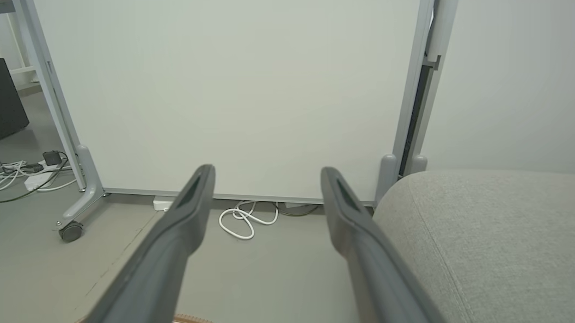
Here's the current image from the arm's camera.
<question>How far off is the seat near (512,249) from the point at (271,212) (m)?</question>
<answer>About 0.693 metres apart.</answer>
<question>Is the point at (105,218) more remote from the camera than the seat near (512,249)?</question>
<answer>Yes.</answer>
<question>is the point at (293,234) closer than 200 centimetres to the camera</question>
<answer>Yes.</answer>
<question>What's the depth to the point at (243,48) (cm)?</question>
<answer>About 65.5 centimetres from the camera.</answer>
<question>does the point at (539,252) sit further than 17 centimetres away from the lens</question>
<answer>Yes.</answer>
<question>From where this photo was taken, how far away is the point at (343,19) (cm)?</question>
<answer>About 61.2 centimetres from the camera.</answer>
